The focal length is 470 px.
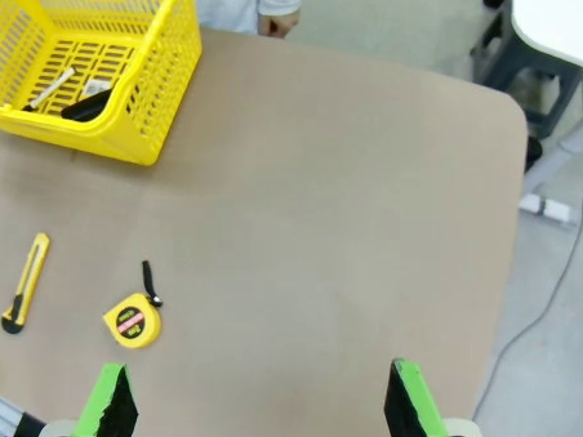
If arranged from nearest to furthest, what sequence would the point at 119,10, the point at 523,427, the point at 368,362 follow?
the point at 368,362
the point at 119,10
the point at 523,427

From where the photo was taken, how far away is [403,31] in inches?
67.39

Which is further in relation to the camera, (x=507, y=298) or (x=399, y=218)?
(x=507, y=298)

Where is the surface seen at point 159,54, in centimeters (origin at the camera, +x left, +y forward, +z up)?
(14.1, 47.3, 17.8)

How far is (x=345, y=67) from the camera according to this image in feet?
1.982

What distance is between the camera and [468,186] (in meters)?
0.550

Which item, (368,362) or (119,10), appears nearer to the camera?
(368,362)

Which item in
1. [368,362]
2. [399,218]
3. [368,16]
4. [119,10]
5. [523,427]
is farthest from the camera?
[368,16]

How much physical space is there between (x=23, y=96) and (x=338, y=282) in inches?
21.60

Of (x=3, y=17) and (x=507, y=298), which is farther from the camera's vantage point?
(x=507, y=298)

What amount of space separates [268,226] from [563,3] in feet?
2.005

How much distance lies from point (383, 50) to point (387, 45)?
3.0 centimetres

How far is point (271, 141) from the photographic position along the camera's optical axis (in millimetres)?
585

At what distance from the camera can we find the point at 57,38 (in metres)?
0.654

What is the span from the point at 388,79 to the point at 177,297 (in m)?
0.388

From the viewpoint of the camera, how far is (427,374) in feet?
1.630

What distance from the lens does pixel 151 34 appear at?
0.418 m

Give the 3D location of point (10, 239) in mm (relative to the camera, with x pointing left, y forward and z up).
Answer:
(397, 583, -27)

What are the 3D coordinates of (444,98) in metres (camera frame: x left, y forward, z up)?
(-0.202, 0.583, 0.157)

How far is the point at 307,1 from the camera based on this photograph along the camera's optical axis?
177.6 centimetres

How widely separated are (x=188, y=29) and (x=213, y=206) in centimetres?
22.2

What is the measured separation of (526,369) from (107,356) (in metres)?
1.285

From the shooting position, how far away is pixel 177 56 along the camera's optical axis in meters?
0.527
